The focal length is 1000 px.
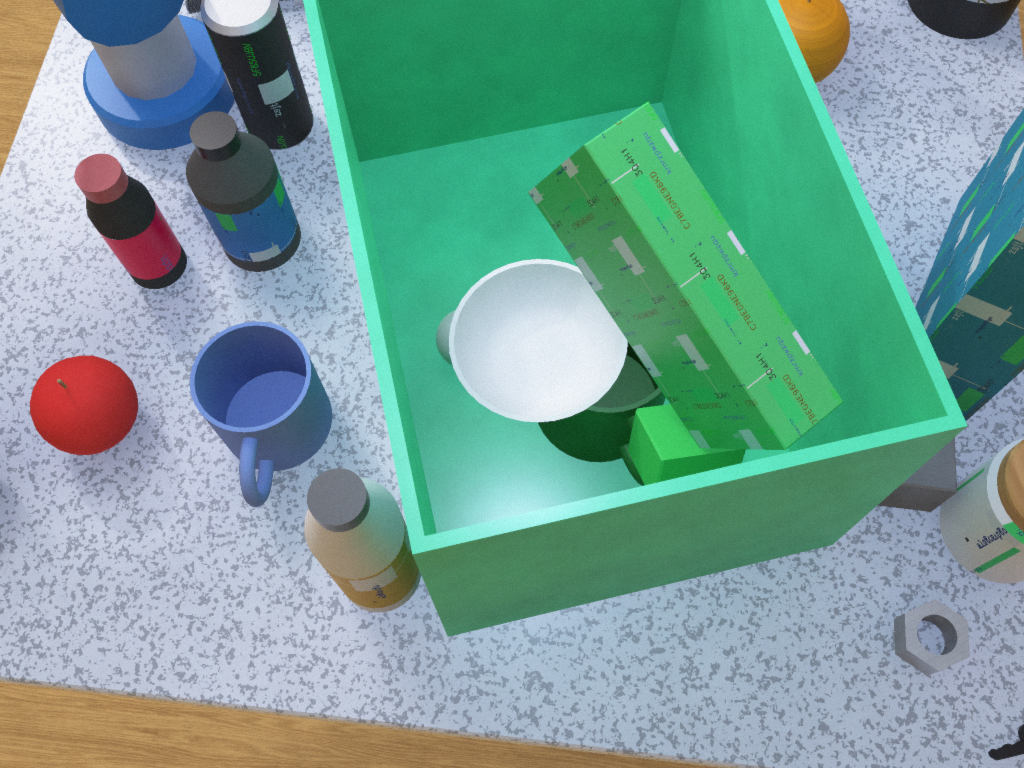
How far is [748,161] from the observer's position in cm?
64.2

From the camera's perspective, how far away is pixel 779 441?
471 mm

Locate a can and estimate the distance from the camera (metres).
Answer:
[260,69], 0.705 metres

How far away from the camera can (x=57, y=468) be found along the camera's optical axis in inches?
27.14

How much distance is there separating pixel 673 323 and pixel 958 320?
20.8 cm

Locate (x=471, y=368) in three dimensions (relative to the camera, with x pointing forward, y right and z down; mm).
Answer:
(595, -24, -9)

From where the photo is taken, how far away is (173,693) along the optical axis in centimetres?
62.9

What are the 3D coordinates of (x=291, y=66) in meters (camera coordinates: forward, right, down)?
(0.727, -0.160, -0.231)

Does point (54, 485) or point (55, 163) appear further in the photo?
point (55, 163)

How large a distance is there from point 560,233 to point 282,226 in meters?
0.265

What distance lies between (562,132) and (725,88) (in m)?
0.170

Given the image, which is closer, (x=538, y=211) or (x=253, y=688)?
(x=253, y=688)

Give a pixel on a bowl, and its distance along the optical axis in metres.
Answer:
[535,342], 0.613 metres

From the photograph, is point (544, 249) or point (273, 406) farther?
point (544, 249)

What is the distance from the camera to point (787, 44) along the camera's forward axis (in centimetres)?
54.9

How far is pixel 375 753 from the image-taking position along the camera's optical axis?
1.289 meters

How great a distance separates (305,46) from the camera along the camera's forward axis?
2.737 feet

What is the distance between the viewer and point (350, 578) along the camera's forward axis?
0.555m

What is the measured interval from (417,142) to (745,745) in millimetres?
492
